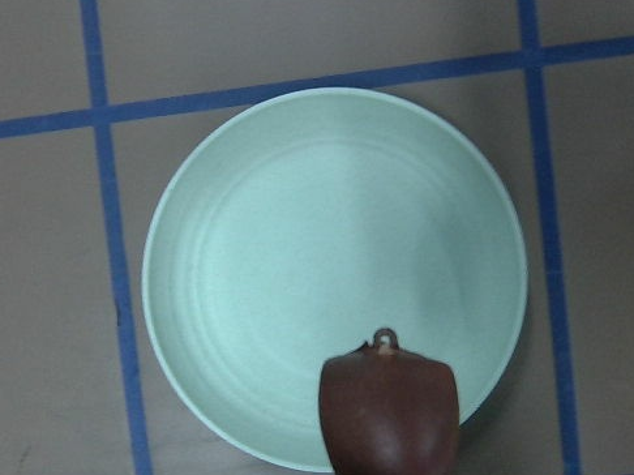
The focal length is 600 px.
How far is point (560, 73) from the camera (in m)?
0.33
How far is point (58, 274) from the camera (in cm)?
34.6
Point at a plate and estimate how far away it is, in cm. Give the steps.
Position in the image: (335, 215)
Endpoints: (152, 340), (512, 205)
Span in pixels = sqrt((512 - 152)**2 + (340 - 205)**2) = 384 px
True span ~ 20.1 cm
Distance from the camera = focal length * true span / span in pixels = 600 * 20.1 / 384 = 31.4 cm
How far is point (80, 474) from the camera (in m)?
0.35
